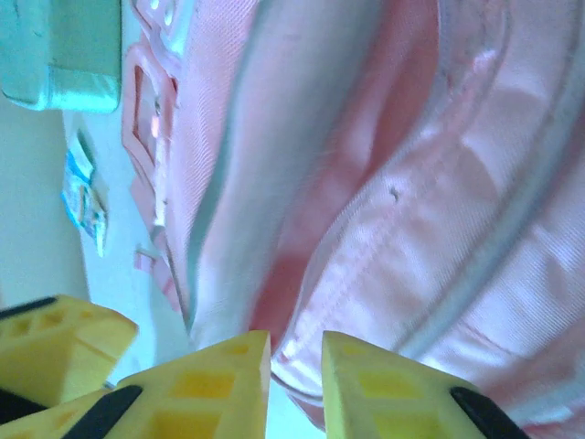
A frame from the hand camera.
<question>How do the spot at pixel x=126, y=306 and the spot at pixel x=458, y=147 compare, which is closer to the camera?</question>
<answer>The spot at pixel x=458, y=147</answer>
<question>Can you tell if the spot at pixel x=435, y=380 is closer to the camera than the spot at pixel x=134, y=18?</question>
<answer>Yes</answer>
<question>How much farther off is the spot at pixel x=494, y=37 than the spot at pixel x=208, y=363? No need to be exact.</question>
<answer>6 centimetres</answer>
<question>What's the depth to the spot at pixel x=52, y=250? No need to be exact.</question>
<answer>68 centimetres</answer>
